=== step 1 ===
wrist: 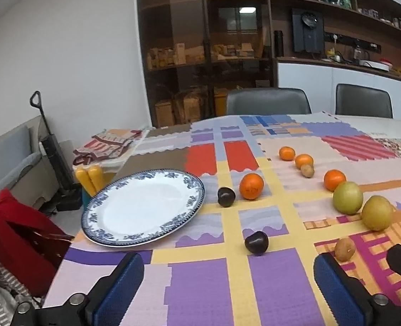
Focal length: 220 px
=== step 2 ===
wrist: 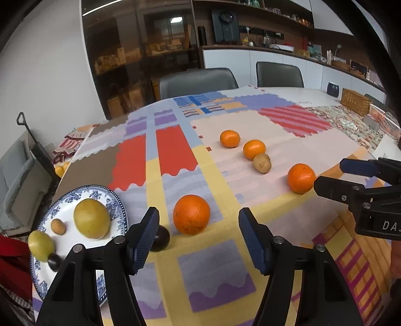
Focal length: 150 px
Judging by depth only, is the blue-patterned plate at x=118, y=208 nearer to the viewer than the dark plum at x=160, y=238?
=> no
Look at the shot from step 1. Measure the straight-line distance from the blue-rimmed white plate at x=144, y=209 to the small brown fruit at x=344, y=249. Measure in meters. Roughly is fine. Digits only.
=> 0.3
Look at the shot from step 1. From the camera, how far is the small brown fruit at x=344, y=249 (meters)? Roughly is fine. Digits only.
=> 0.2
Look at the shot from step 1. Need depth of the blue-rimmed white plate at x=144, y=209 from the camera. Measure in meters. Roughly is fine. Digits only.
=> 0.3
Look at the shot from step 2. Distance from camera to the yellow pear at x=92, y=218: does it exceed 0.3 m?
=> no
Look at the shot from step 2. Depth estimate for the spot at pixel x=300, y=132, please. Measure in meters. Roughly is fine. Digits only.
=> 0.3
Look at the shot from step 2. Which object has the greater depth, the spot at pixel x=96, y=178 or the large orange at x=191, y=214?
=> spot at pixel x=96, y=178
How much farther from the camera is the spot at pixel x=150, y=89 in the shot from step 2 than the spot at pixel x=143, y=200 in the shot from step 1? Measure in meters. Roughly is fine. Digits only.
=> 0.7
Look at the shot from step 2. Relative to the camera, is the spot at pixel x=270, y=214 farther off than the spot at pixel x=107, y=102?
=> no
